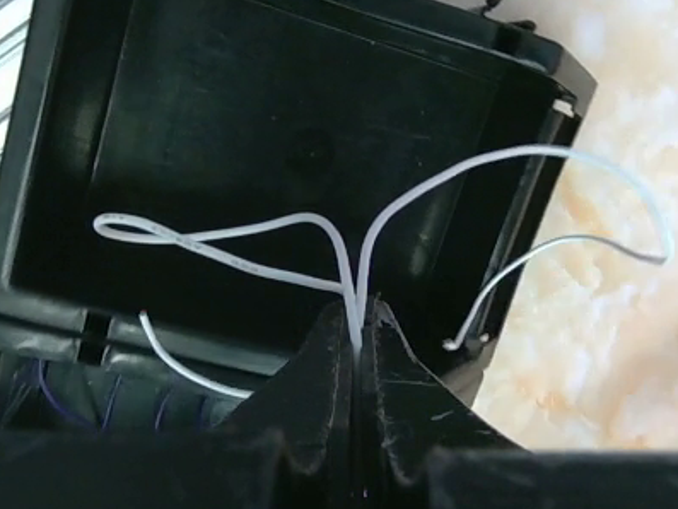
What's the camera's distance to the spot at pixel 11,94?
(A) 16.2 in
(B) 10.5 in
(B)
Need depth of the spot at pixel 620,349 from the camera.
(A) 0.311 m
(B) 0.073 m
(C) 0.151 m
(A)
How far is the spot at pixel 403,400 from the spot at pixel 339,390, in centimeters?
1.0 cm
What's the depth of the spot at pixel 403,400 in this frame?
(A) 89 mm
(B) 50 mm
(A)
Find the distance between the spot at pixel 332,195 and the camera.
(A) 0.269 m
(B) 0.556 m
(A)
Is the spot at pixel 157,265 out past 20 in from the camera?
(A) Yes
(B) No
(B)
